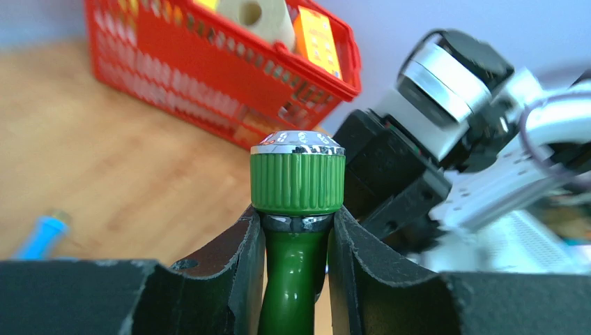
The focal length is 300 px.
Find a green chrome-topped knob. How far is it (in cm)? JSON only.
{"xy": [298, 157], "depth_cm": 10.7}
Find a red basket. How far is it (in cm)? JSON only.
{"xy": [175, 56], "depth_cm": 47.2}
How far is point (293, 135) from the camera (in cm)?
11.2
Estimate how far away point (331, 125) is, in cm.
86.1
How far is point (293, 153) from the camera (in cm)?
10.6
